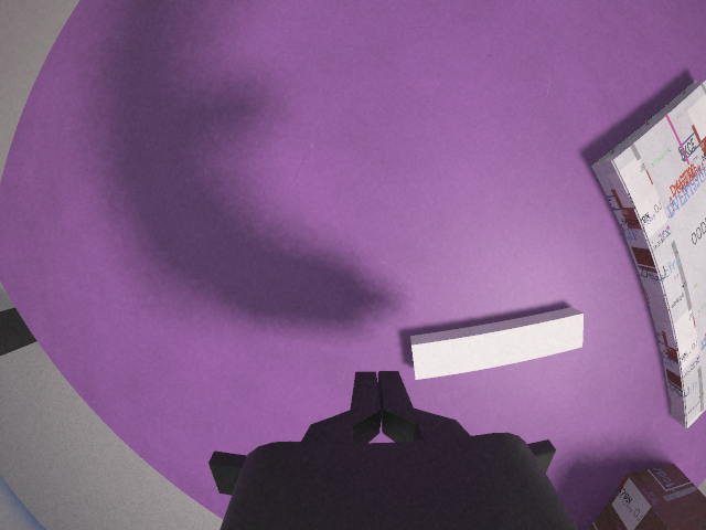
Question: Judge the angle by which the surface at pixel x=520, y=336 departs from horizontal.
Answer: Roughly 0 deg.

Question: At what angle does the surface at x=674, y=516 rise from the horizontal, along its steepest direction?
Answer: Roughly 90 deg.

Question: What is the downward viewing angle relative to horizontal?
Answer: Roughly 80 deg.

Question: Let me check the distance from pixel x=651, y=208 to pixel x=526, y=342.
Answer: Roughly 10.1 centimetres.

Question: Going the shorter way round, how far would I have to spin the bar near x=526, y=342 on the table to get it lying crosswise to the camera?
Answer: Roughly 9 deg.

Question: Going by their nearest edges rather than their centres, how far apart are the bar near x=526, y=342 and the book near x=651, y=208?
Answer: Roughly 5.2 centimetres.

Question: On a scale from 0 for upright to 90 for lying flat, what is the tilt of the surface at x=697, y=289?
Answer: Roughly 90 deg.

